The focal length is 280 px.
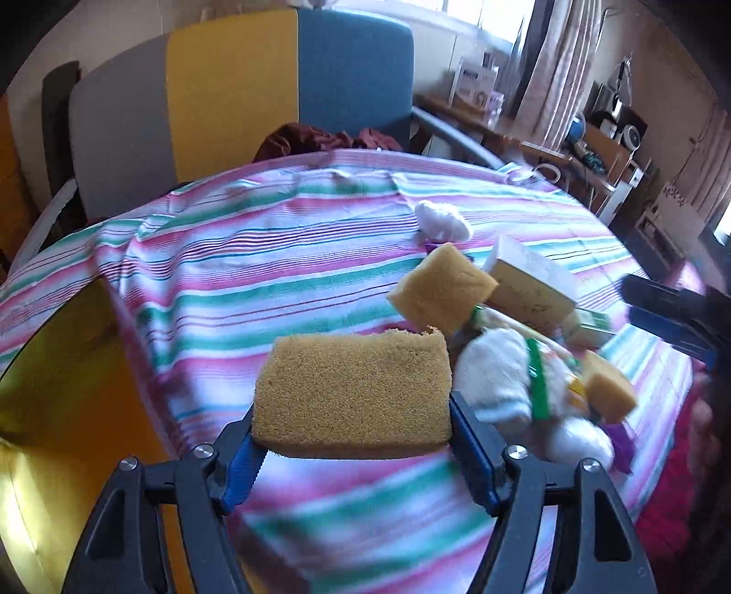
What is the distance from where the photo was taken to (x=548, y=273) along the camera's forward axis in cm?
22.7

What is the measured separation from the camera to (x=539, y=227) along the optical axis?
37.6cm

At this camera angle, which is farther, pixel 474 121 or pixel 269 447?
pixel 474 121

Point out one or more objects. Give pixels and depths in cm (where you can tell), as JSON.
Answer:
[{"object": "dark red cloth", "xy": [320, 137], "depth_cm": 48.4}, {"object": "striped tablecloth", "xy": [274, 256], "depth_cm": 25.7}, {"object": "yellow-brown sponge", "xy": [357, 393], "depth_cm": 9.7}, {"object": "yellow tabletop", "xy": [46, 389]}]

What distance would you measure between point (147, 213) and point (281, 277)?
274 mm

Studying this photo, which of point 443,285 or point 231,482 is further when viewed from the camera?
point 443,285

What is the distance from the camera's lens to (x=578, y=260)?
1.139ft

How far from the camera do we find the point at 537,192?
475mm

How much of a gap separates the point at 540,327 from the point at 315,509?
0.27 meters

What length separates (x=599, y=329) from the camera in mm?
223

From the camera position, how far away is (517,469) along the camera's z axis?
0.198 feet

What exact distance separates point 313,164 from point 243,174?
10.7 centimetres

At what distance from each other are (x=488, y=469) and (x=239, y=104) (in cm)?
88.1

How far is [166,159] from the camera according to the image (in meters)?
0.57

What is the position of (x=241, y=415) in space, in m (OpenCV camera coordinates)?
(-0.078, 0.063, 0.165)

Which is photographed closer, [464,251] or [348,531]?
[348,531]

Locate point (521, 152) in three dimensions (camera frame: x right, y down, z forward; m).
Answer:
(0.613, -0.628, 0.790)

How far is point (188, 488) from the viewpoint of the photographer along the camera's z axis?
5.3 centimetres
